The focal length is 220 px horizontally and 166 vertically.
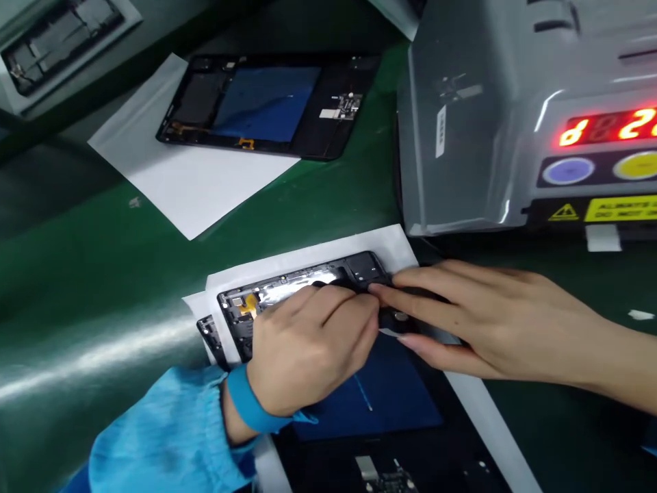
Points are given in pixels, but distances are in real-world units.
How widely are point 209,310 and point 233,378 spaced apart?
0.085m

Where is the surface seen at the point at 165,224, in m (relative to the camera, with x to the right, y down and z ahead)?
(-0.196, -0.036, 0.241)

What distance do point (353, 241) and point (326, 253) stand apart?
0.028 meters

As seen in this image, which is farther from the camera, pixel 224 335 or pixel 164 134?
pixel 164 134

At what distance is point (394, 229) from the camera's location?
0.648 ft

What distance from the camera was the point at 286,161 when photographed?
0.233 m

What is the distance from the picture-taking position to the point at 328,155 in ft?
0.751

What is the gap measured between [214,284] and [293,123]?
24.3cm

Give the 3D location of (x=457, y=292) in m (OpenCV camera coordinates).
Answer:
(0.077, 0.038, 0.147)

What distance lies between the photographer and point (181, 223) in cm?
22.9

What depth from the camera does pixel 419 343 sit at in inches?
5.87

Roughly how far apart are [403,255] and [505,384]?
144 mm

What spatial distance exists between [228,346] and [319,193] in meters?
0.218

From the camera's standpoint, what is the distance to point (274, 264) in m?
0.202

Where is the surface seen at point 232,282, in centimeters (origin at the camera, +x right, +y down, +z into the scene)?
(-9.5, 4.8, 20.6)

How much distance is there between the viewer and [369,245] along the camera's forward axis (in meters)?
0.200

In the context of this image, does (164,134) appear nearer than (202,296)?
No

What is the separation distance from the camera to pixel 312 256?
0.660ft

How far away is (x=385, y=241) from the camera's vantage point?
19.9 centimetres

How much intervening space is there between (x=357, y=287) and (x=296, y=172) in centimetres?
16.4
